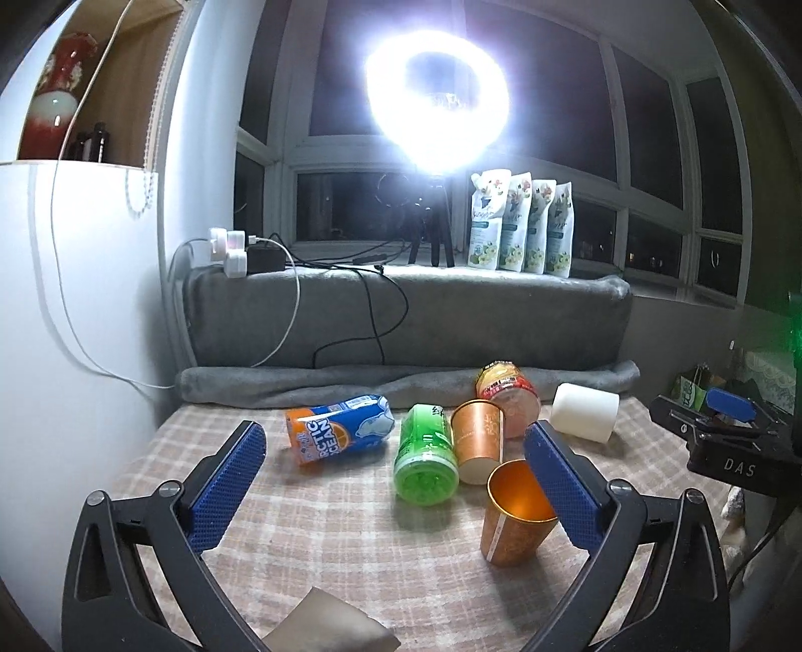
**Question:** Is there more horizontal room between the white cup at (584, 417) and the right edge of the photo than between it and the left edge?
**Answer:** no

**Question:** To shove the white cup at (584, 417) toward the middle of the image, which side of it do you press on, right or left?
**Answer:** right

